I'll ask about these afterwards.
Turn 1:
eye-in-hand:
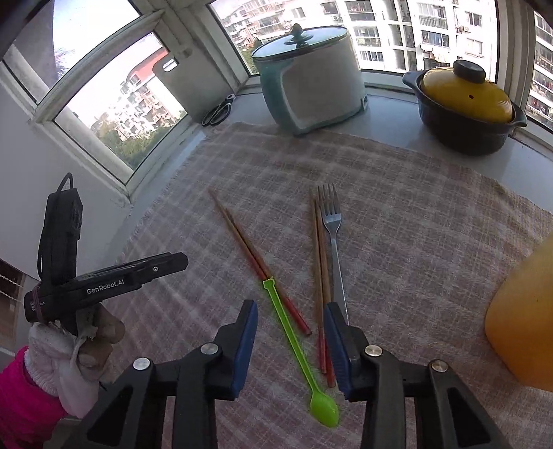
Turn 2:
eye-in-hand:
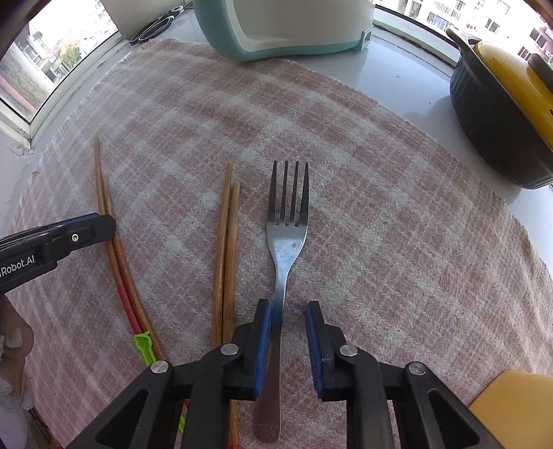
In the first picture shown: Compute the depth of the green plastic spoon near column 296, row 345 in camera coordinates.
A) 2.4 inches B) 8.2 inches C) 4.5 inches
B)

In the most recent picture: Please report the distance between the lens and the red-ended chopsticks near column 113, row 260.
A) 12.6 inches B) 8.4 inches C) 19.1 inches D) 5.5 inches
D)

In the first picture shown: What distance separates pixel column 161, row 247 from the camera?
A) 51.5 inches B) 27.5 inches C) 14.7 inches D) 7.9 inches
C)

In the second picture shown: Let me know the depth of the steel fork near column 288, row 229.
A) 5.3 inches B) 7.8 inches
A)

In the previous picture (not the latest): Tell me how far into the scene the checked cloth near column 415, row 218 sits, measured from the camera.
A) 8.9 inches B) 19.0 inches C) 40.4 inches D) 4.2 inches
A)

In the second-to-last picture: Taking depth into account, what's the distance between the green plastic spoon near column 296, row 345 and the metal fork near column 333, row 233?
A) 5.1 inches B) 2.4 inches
A)

